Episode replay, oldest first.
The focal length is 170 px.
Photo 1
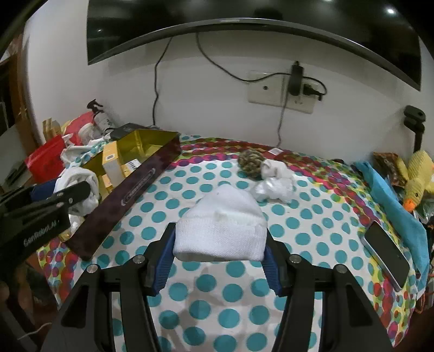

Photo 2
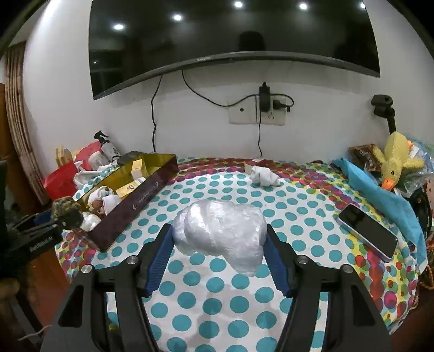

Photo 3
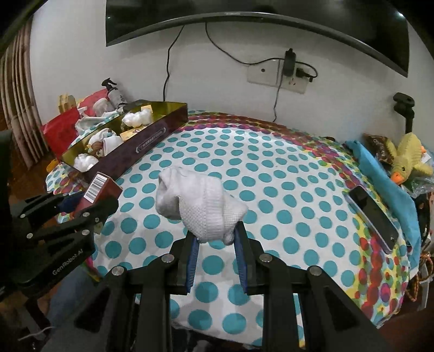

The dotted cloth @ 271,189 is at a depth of 26.1 cm.
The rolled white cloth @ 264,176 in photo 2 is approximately 4.5 cm in width.
